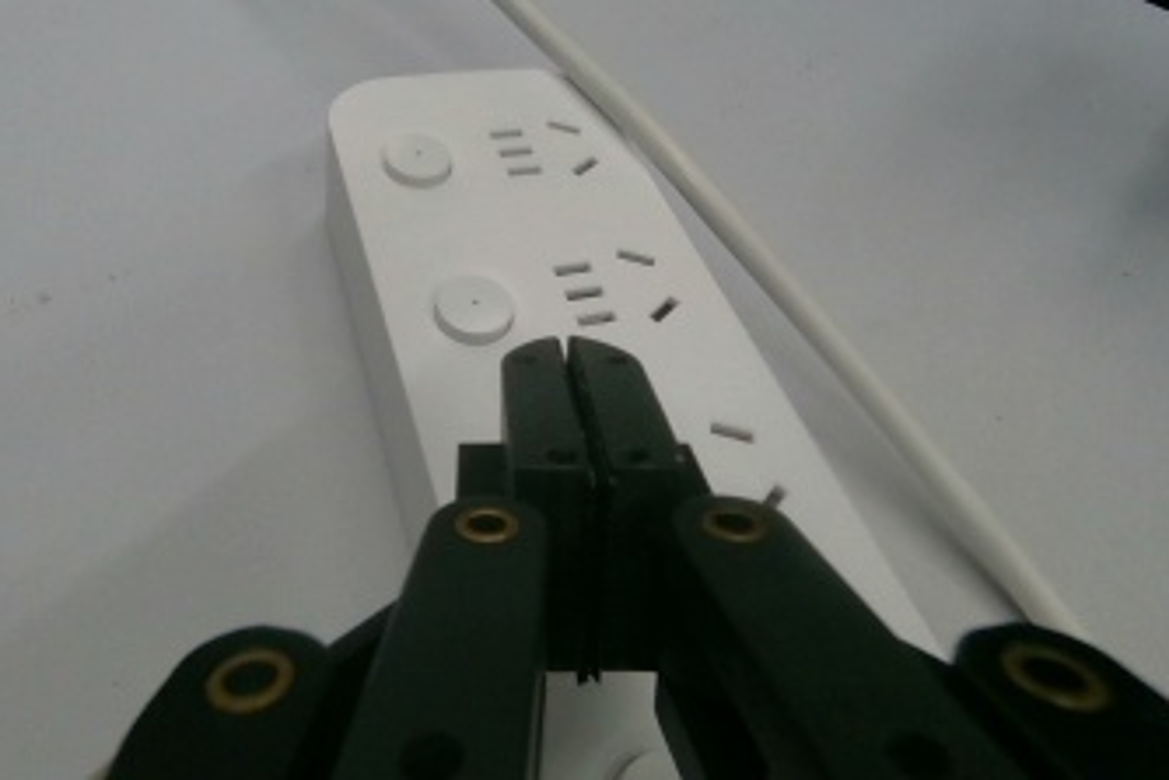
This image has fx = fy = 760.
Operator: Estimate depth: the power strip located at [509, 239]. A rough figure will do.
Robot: 15 centimetres.
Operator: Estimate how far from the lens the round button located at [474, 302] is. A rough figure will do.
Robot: Depth: 14 centimetres.
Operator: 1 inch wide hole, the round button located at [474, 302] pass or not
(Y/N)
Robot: Y
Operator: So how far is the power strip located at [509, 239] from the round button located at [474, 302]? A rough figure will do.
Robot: Looks like 2 centimetres.
